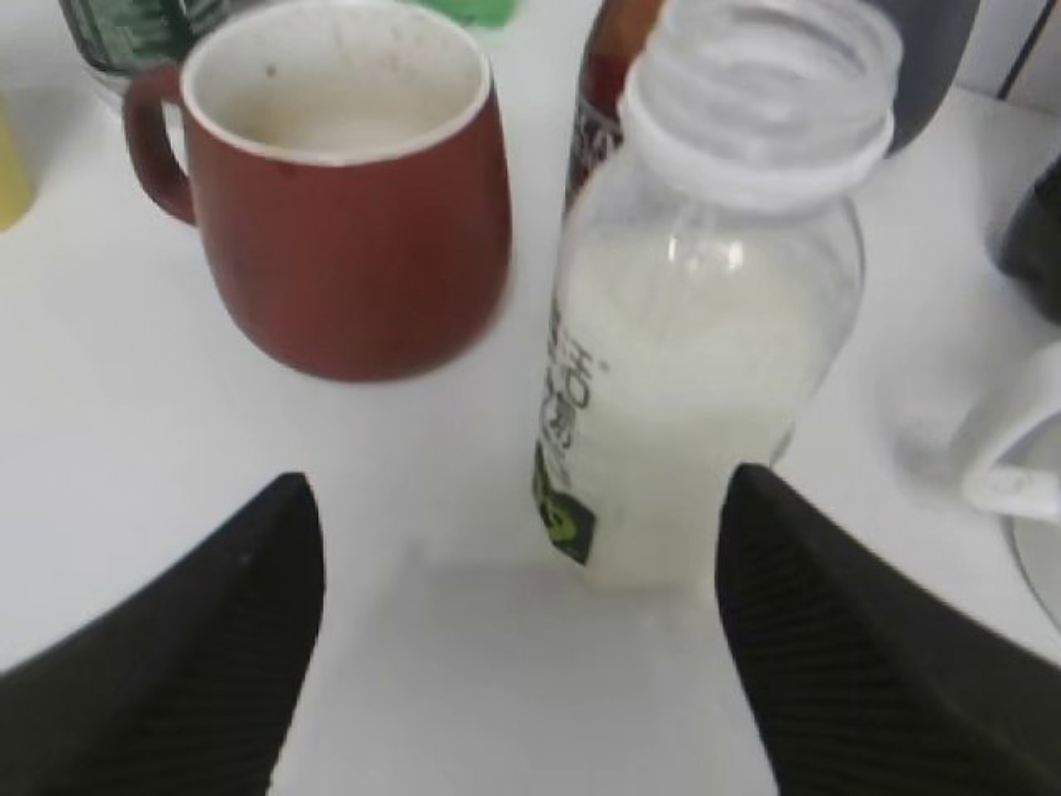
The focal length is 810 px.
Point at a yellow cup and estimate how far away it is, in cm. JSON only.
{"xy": [17, 189], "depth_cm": 27.4}
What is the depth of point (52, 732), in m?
0.062
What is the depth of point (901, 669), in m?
0.072
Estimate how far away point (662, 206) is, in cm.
12.5
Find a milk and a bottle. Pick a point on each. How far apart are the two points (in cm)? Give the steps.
Milk: at (690, 349), depth ≈ 13.4 cm
Bottle: at (708, 274), depth ≈ 12.7 cm
Offset across the image ≈ 1.2 cm
Depth offset = 13.4 - 12.7 = 0.7 cm
Straight-line distance = sqrt(offset across the image^2 + depth offset^2) = sqrt(1.2^2 + 0.7^2) = 1.4 cm
